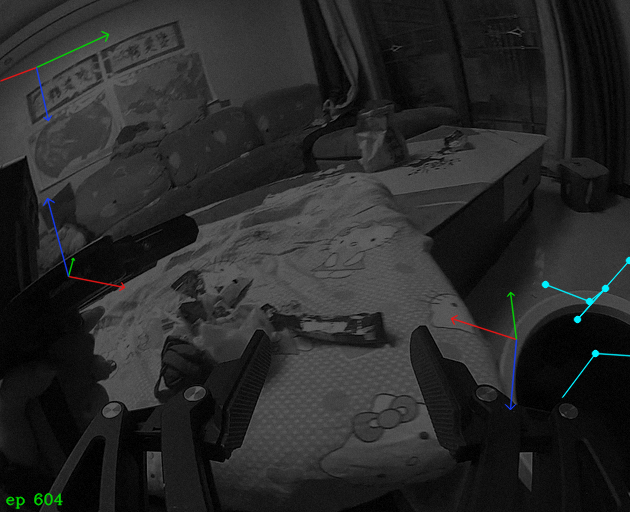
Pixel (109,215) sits 6.9 feet from the camera.
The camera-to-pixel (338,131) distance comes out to 6.8 feet.
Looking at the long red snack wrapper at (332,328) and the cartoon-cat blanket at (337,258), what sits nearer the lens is the long red snack wrapper.
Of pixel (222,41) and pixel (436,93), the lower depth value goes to pixel (436,93).
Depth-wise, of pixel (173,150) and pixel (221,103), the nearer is pixel (173,150).
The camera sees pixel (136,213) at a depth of 6.6 feet.
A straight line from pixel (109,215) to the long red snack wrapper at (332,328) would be 8.6 feet long.
